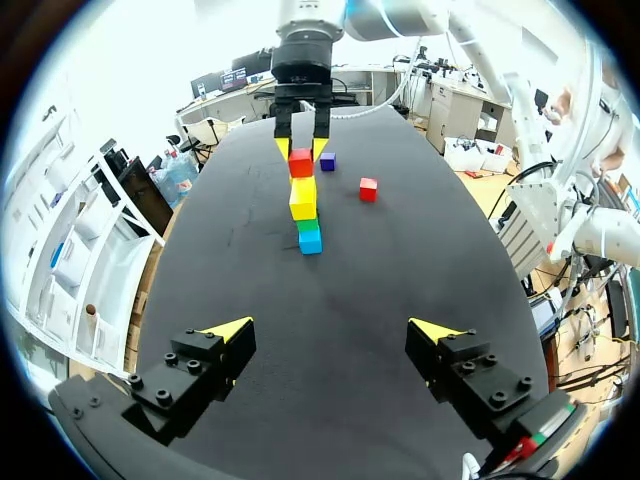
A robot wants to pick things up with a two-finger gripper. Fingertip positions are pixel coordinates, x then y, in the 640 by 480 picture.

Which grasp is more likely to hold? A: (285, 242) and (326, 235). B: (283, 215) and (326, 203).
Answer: B

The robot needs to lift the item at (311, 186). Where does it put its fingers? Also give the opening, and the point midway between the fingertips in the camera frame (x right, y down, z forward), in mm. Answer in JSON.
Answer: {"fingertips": [[287, 211], [323, 206]], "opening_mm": 53, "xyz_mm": [-35, -50, 294]}

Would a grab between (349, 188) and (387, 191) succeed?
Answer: Yes

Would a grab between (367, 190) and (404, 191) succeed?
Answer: No

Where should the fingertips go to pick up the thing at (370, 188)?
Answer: [[355, 191], [381, 194]]

